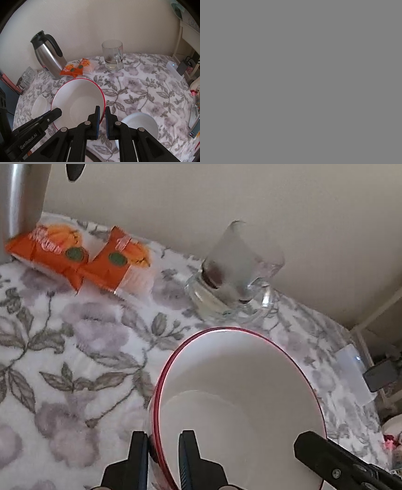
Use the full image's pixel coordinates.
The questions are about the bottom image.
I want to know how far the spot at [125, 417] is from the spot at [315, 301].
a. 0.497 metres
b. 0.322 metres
a.

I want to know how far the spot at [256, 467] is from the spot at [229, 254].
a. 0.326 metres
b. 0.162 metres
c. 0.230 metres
c.

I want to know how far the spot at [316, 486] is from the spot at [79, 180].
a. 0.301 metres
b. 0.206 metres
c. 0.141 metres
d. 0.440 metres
d.

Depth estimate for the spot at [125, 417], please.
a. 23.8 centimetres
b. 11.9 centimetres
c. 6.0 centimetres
a.

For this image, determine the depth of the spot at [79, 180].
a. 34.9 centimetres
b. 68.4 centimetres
a.

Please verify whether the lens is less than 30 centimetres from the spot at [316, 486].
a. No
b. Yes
b.

